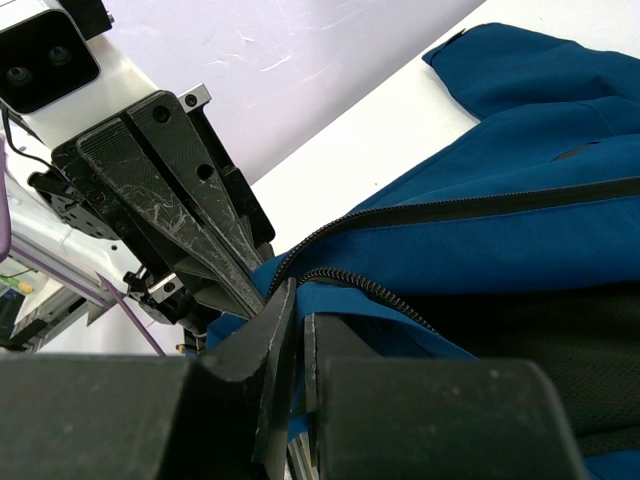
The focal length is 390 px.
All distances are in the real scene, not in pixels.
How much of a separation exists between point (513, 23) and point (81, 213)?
693mm

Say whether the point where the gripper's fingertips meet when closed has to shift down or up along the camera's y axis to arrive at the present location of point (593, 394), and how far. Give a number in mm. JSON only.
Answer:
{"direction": "down", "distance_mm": 58}

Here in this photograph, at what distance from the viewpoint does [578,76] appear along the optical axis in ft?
1.26

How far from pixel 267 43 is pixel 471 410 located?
30.07 inches

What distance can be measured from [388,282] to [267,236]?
0.09 meters

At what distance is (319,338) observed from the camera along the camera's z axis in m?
0.09

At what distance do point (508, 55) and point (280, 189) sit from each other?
415 mm

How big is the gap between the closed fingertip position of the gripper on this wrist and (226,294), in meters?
0.07

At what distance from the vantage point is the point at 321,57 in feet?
2.40

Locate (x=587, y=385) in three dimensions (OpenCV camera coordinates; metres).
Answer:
(0.136, 0.071, 0.197)

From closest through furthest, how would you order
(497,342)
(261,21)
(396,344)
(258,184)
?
(396,344) < (497,342) < (261,21) < (258,184)

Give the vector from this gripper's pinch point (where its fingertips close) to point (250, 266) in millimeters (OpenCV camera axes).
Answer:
(-24, -8, 23)

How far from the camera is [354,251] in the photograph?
0.17 m

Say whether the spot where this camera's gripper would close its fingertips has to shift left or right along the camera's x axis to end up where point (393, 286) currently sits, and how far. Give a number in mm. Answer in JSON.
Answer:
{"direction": "right", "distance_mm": 39}

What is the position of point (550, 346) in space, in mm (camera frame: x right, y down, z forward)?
(129, 56, 217)

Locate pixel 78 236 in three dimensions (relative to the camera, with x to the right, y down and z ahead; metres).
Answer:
(-0.278, -0.011, 0.447)

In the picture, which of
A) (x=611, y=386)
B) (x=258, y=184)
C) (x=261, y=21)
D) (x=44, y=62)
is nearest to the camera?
(x=44, y=62)

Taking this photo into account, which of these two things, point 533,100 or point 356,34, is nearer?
point 533,100

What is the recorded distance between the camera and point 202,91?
19.9 cm

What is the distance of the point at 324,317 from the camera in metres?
0.10

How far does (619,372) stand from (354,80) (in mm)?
706

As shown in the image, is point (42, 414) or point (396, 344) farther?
point (396, 344)

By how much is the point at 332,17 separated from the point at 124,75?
62.1 centimetres

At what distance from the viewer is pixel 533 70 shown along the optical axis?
0.45m

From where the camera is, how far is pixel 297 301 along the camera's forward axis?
0.12 m

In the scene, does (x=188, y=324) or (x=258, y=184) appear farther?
(x=258, y=184)

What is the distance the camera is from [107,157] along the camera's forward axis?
0.17 meters
